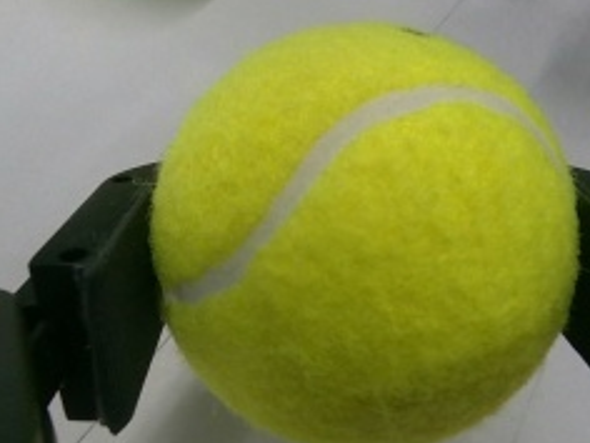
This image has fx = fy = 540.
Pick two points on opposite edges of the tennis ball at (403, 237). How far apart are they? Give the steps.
Real size ~ 6.3 cm
Edge pixels: (153, 237), (576, 237)
Size in pixels = 576 - 153 = 423 px
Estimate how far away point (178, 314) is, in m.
0.084
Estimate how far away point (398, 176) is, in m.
0.066
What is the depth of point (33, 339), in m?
0.073
